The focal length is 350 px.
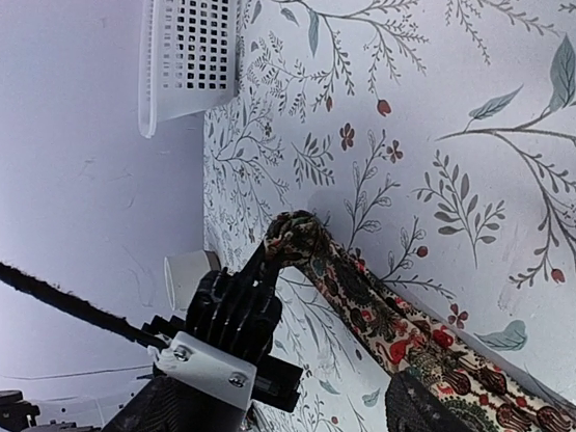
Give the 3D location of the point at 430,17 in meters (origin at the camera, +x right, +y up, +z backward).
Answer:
(0.071, 0.098, -0.147)

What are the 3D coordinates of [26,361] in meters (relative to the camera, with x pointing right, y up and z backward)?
(-0.573, -0.326, -0.586)

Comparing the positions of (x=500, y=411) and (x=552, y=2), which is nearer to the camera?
(x=552, y=2)

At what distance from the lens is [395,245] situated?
193mm

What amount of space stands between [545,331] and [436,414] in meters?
0.08

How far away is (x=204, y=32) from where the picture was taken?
0.35 meters

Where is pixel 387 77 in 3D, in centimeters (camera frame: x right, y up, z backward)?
(5.6, 7.7, -18.3)

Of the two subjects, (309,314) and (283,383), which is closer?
(283,383)

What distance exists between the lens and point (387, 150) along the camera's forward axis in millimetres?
191

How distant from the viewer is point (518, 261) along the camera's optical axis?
0.406 feet

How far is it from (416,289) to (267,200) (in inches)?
7.95

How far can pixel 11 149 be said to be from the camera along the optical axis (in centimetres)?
47.8

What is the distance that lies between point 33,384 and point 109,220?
0.46 meters

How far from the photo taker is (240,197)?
0.43m

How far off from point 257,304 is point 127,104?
55.0 centimetres

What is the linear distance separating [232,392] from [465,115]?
161 millimetres

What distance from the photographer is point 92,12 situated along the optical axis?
47.1 cm

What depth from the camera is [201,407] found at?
168 mm

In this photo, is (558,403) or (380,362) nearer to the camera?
(558,403)

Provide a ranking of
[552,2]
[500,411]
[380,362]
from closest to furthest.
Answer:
1. [552,2]
2. [500,411]
3. [380,362]

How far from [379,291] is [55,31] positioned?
62.3 cm

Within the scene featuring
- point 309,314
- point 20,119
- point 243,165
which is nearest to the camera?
point 309,314

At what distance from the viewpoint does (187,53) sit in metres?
0.34
